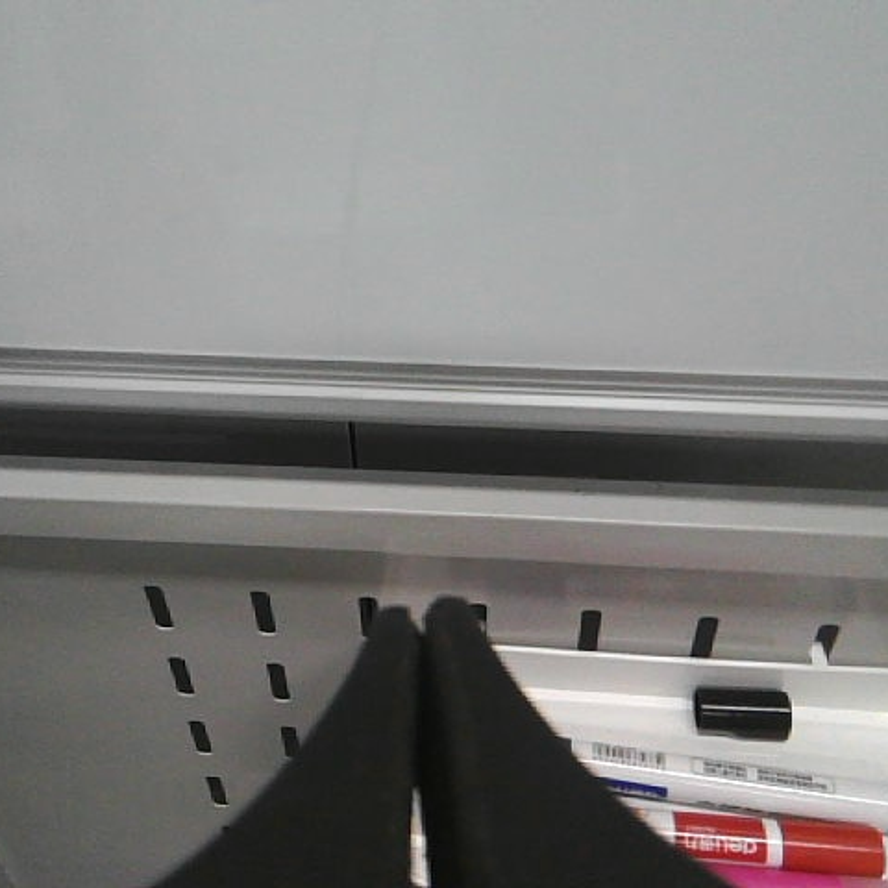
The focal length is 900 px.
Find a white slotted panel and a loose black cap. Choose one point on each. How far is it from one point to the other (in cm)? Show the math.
White slotted panel: pixel (17, 703), depth: about 39.6 cm
Loose black cap: pixel (740, 711), depth: about 31.9 cm
Gap in the image plane: about 28.9 cm
Depth gap = 39.6 - 31.9 = 7.7 cm
Total distance = sqrt(gap in the image plane^2 + depth gap^2) = sqrt(28.9^2 + 7.7^2) = 29.9 cm
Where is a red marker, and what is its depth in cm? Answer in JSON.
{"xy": [774, 846], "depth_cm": 28.4}
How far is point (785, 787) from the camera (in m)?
0.299
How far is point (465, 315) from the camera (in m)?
0.245
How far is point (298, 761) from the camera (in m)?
0.078
